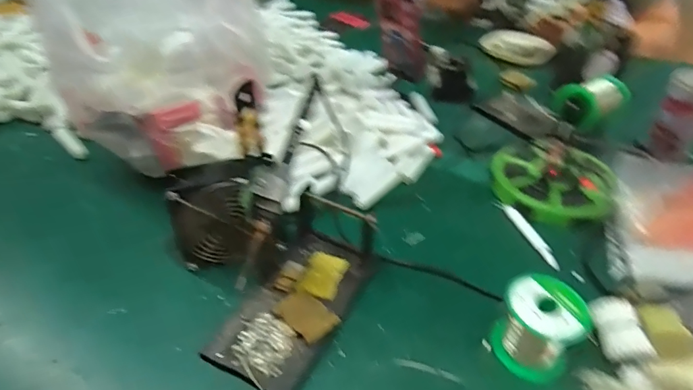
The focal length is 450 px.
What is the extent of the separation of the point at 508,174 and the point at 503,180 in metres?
0.012

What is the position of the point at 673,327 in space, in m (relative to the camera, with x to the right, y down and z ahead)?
(0.307, 0.124, 0.418)

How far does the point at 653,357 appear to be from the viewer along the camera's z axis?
406 millimetres

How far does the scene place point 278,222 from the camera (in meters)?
0.576

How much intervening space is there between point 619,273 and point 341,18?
2.892 feet

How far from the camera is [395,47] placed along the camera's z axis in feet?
2.611

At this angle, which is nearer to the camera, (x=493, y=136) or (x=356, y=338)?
(x=356, y=338)

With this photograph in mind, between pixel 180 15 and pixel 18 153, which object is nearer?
pixel 180 15

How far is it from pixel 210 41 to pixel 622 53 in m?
0.681

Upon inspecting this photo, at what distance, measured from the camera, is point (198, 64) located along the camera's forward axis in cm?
55.9

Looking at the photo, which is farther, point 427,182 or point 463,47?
point 463,47

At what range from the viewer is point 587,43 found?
0.661m

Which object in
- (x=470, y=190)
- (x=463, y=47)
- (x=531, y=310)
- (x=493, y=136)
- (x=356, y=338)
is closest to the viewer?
(x=531, y=310)

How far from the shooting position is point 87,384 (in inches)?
33.40

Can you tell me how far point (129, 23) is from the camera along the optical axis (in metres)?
0.481

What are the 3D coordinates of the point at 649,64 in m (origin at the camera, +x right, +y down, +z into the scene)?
(0.552, -0.237, 0.812)

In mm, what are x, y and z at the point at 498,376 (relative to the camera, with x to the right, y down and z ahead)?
(143, 170, 418)

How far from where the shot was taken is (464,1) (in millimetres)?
1161

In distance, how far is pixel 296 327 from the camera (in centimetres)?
43.9

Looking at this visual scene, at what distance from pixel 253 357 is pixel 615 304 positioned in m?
0.353

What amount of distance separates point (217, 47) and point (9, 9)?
519mm

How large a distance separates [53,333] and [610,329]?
0.894 metres

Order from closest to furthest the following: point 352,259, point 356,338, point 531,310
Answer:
1. point 531,310
2. point 356,338
3. point 352,259
